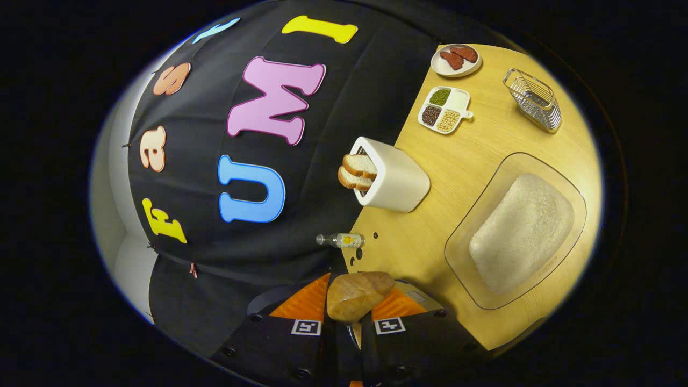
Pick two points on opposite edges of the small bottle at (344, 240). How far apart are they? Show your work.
Physical span ≈ 18.4 cm
Opposite edges: (316, 240), (364, 240)
Span in pixels = 364 - 316 = 48 px
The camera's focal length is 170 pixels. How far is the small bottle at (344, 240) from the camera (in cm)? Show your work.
Distance from the camera = focal length * physical span / span in pixels = 170 * 18.4 / 48 = 65.2 cm
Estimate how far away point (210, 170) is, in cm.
52.3
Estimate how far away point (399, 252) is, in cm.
47.6
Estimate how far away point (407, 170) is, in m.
0.370
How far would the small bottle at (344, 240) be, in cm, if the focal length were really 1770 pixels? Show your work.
Distance from the camera = focal length * physical span / span in pixels = 1770 * 18.4 / 48 = 678.5 cm
